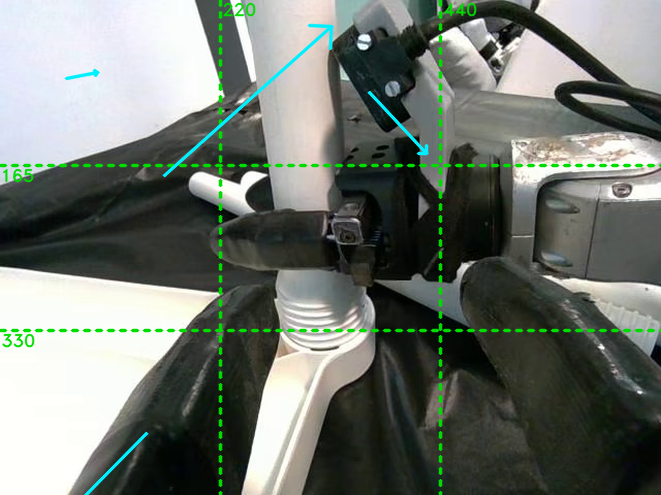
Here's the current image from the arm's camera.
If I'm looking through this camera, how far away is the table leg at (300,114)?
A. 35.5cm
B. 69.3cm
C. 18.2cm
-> C. 18.2cm
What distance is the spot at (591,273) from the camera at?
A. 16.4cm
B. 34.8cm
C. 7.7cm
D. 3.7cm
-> A. 16.4cm
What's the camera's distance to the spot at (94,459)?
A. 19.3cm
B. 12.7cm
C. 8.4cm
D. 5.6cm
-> D. 5.6cm
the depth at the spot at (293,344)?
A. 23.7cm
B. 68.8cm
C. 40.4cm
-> A. 23.7cm
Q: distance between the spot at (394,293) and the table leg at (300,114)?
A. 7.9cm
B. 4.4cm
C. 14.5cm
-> C. 14.5cm
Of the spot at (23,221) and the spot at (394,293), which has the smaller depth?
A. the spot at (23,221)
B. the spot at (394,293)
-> B. the spot at (394,293)
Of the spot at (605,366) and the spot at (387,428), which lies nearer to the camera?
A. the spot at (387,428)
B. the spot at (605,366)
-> B. the spot at (605,366)
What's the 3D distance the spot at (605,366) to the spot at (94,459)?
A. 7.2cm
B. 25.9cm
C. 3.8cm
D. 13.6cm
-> A. 7.2cm
